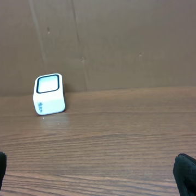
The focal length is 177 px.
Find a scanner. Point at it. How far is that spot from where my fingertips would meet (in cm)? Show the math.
Where the fingertips would meet: pixel (90, 162), depth ≈ 9.5 cm
Scanner: pixel (49, 94), depth ≈ 51.5 cm
Ahead = object depth − fingertip depth = 51.5 − 9.5 = 42.0 cm
Right of the fingertips ≈ -12.0 cm
Down from the fingertips ≈ -4.3 cm
Straight-line distance = √(ahead² + right² + down²) = √(42.0² + (-12.0)² + (-4.3)²) = 43.9 cm
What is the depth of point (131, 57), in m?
0.587
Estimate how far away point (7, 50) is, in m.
0.657
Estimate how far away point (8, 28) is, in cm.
61.6
